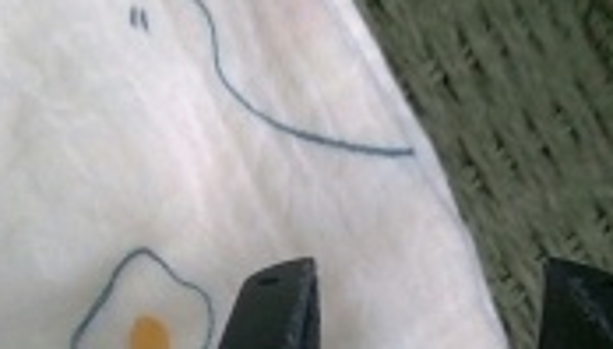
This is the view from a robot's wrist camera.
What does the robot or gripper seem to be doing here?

Probably handling or picking up a cloth.

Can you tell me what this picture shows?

A white cloth with thin blue line drawings and an orange spot lies on a dark greenish woven-looking surface, with two dark gripper fingers at the bottom edge.

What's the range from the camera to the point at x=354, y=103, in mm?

Around 153 millimetres

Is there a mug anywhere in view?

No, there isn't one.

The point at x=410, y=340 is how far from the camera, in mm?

Around 158 millimetres

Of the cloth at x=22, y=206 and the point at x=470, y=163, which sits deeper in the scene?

The point at x=470, y=163

